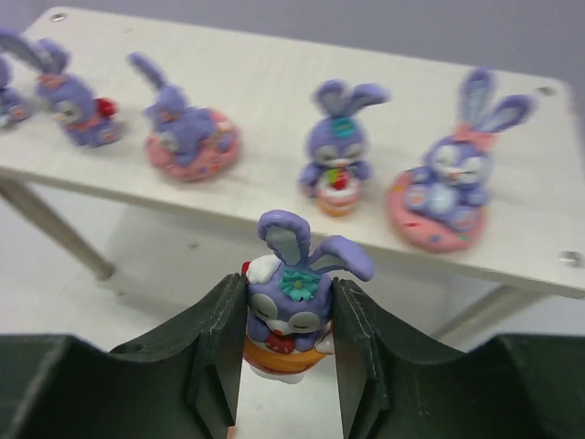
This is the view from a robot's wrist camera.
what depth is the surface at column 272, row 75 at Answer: I'd say 309 millimetres.
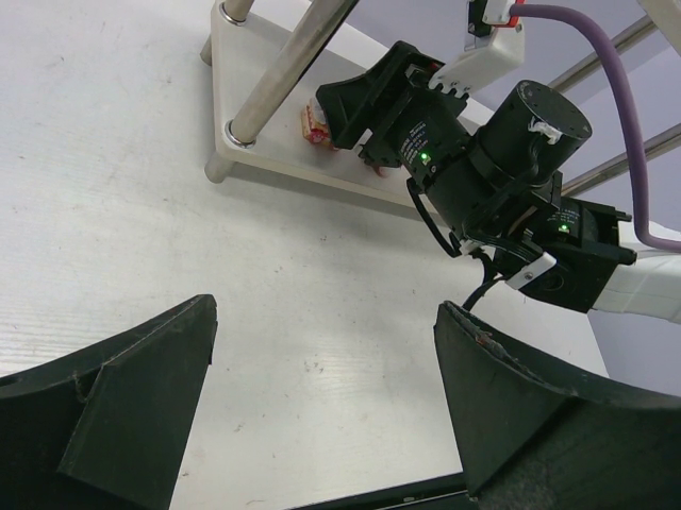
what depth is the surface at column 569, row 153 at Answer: I'd say 263 millimetres.
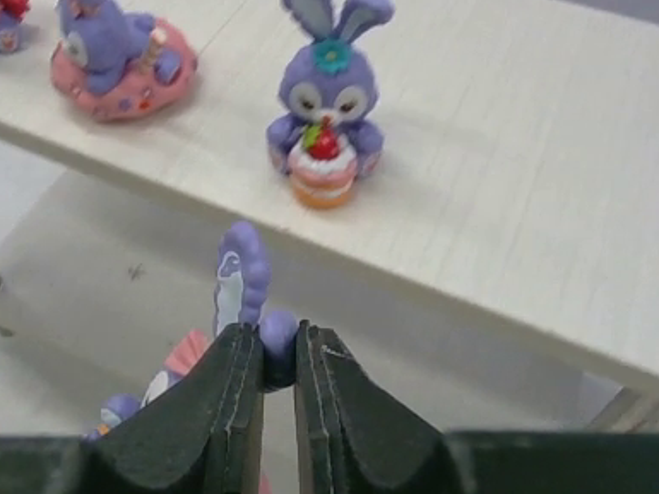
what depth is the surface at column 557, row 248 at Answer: I'd say 263 millimetres.
